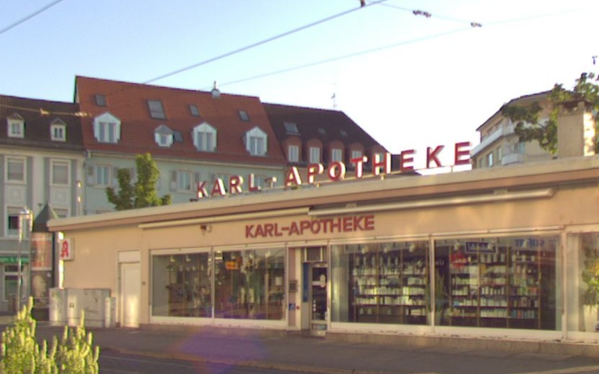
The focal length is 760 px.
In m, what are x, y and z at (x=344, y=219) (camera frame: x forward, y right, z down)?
(20.01, 1.20, 0.85)

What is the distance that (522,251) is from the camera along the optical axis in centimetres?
4167

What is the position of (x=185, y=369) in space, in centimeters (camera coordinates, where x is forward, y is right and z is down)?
(1449, -218, 341)

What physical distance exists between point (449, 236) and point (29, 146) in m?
42.9

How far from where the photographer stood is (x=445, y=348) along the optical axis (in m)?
17.5

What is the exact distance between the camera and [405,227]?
18674mm

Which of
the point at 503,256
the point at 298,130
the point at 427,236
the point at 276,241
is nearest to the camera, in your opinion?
the point at 427,236

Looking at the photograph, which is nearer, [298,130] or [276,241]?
[276,241]

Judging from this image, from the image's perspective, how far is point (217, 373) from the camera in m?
13.4

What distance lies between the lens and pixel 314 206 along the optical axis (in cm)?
2071

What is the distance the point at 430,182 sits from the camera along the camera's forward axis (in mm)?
17768

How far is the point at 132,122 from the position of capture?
59.8 m

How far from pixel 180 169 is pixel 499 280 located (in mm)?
25599

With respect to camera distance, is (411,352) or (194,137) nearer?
(411,352)

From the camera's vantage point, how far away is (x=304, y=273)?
847 inches

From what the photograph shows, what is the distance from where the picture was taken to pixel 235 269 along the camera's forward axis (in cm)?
2430

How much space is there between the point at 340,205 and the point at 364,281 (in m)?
31.5

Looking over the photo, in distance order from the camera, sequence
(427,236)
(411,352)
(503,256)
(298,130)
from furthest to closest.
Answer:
(298,130), (503,256), (427,236), (411,352)

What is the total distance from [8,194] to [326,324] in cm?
3861

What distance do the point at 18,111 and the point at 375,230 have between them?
44932 millimetres

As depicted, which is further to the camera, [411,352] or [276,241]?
[276,241]

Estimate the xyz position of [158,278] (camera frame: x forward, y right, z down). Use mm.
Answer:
(26284, -4822, 3061)

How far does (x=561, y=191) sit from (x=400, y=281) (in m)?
33.6
